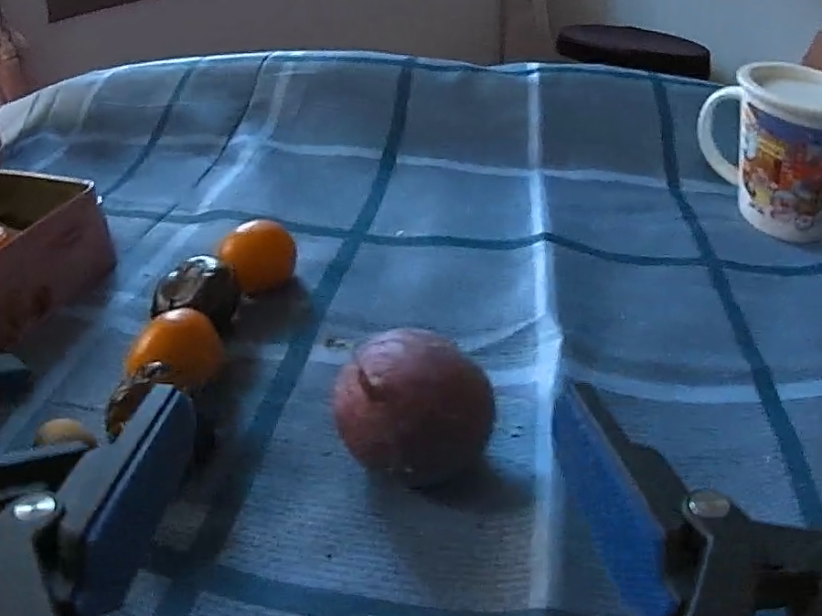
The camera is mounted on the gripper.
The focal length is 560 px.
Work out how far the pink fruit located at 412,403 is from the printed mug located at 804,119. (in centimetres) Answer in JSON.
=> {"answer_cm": 27.8}
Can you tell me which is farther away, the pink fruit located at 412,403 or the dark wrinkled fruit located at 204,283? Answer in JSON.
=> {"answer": "dark wrinkled fruit"}
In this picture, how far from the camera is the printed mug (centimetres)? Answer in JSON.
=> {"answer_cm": 24.2}
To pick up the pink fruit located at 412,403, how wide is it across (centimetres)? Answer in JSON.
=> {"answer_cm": 4.8}
